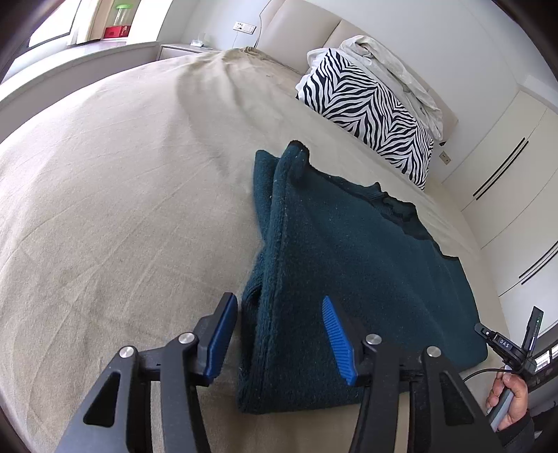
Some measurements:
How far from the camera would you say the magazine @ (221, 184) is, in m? can't see any magazine
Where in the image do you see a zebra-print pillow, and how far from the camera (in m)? (366, 108), 0.598 metres
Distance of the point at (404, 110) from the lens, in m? around 0.631 metres
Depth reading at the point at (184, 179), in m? around 0.165 metres
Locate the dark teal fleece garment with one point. (355, 265)
